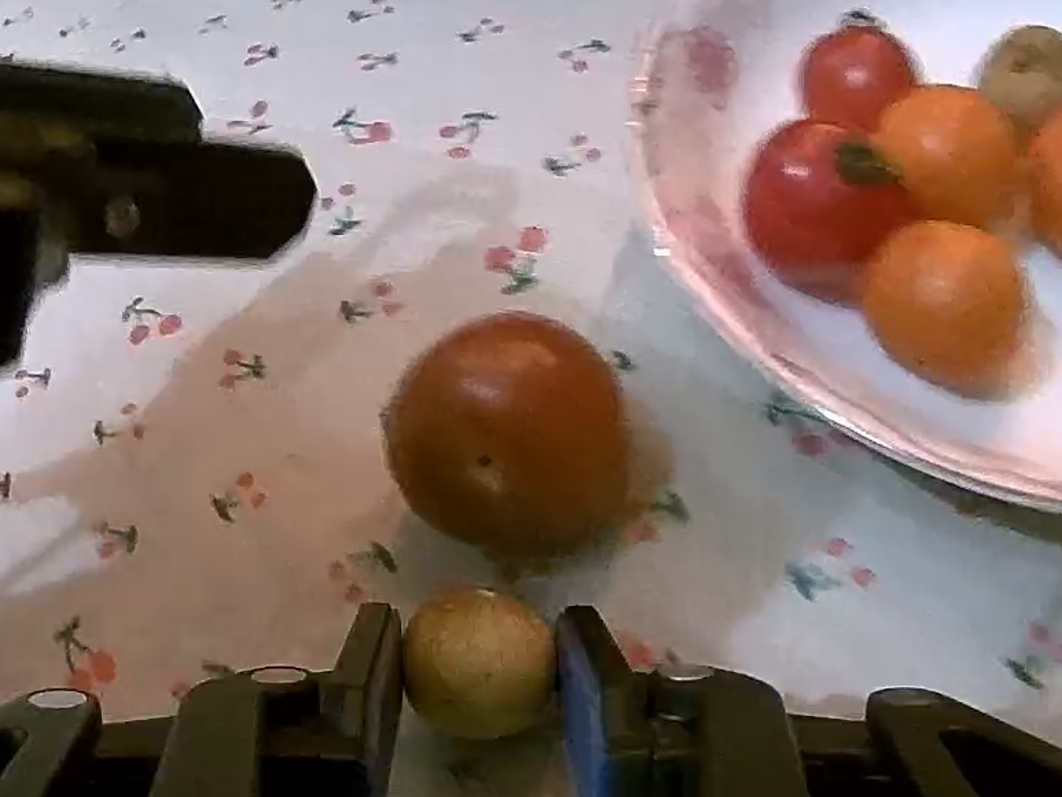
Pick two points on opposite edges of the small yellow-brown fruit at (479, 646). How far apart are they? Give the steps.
Actual size ≈ 2.2 cm
Edges: (479, 587), (479, 744)
Size in pixels = 744 - 587 = 157 px
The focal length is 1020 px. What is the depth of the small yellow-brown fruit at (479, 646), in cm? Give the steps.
Depth = focal length · actual size / size in pixels = 1020 · 2.2 / 157 = 14.3 cm
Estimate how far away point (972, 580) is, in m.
0.165
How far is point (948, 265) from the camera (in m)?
0.162
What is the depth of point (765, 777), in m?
0.077
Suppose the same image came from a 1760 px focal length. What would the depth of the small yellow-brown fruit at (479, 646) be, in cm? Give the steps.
Depth = focal length · actual size / size in pixels = 1760 · 2.2 / 157 = 24.7 cm
